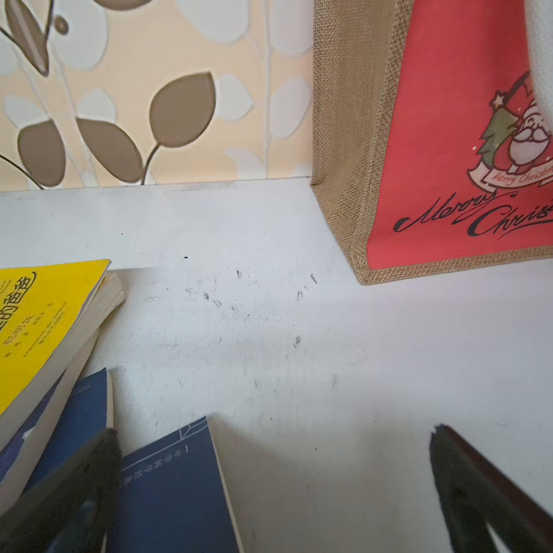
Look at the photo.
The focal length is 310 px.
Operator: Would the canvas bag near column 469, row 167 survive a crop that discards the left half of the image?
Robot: Yes
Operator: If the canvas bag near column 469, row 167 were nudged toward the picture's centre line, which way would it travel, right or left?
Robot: Left
